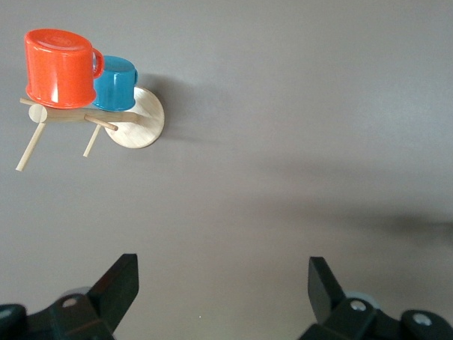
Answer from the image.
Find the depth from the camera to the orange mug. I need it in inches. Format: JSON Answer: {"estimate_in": 12.8}
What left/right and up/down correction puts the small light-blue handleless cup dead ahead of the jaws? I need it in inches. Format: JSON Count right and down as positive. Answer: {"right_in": -7.7, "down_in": -6.3}
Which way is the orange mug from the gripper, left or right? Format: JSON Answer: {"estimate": "left"}
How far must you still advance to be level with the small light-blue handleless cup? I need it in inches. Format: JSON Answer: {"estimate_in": 12.3}
